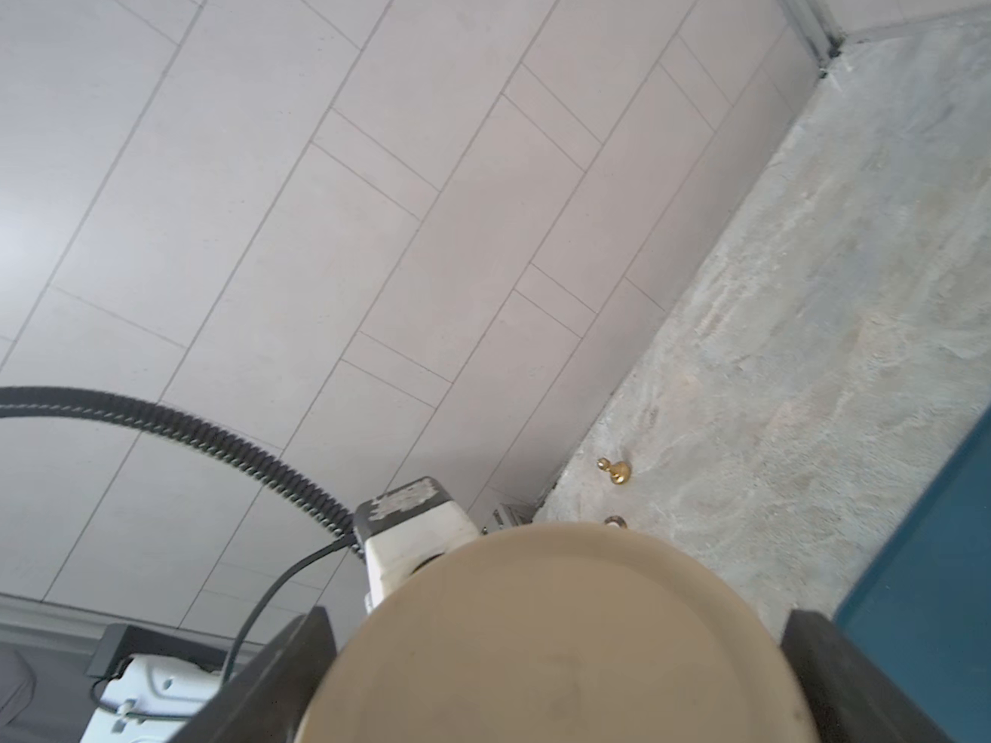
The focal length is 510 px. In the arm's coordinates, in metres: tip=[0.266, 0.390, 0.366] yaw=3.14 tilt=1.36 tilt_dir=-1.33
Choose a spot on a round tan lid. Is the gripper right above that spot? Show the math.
Round tan lid: pixel (639, 691)
Going straight down, the gripper lands at: (557, 636)
Offset right in the picture ≈ 0.020 m
Offset up in the picture ≈ -0.012 m
Picture right, in the arm's axes = (cos(yaw), sin(yaw)) = (cos(3.14), sin(3.14)) = (-1.000, 0.002)
Picture up, in the arm's axes = (-sin(yaw), cos(yaw)) = (-0.002, -1.000)
Move = offset right × picture right + offset up × picture up = 0.020 × (-1.000, 0.002) + (-0.012) × (-0.002, -1.000) = (-0.020, 0.012) m
New position = tip + move = (0.266, 0.390) + (-0.020, 0.012) = (0.246, 0.402) m
Distance to move = √((-0.020)² + 0.012²) = 0.023 m
Lined up (within 0.02 m)? 0.023 ≥ 0.02, so no
